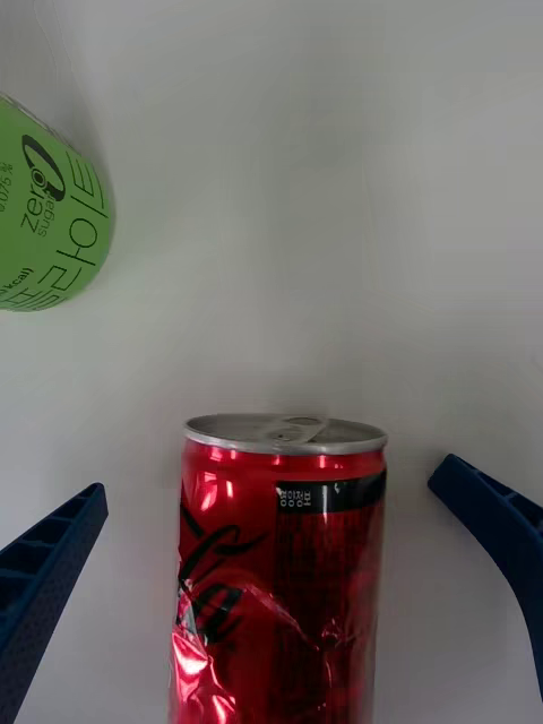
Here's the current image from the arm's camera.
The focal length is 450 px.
Say whether the dented red soda can at <277, 565> sits closer to the lens than the surface at <398, 509> does.
[1] Yes
[2] No

1

How far away does the surface at <189, 163> sit from the point where this was shot?
[1] 7.7 cm
[2] 30.0 cm
[3] 59.2 cm
[4] 15.2 cm

4

Depth reading at the surface at <339, 291>?
[1] 14.0 cm
[2] 30.5 cm

1

Tell me how far into the scene the surface at <413, 94> sits, measured from the camera.
[1] 13.6 cm
[2] 19.5 cm

1

I need to know if the surface at <205, 226> is closer than 20 cm to the camera.
[1] No
[2] Yes

2

